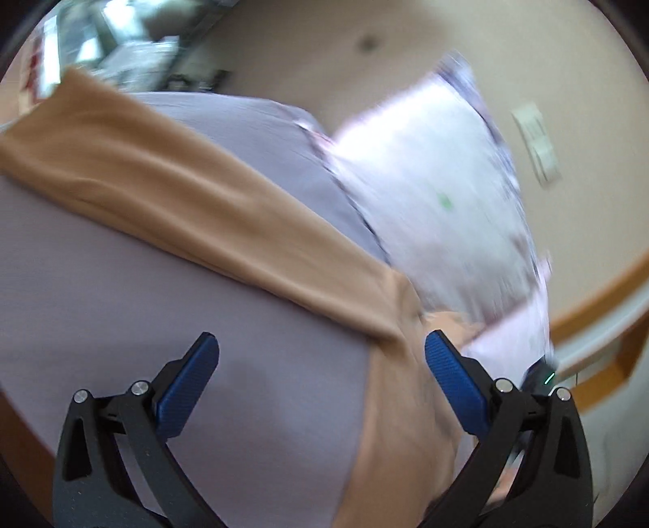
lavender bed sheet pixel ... column 101, row 308
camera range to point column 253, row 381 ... 169 mm.
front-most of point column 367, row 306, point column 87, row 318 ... Point column 87, row 318.
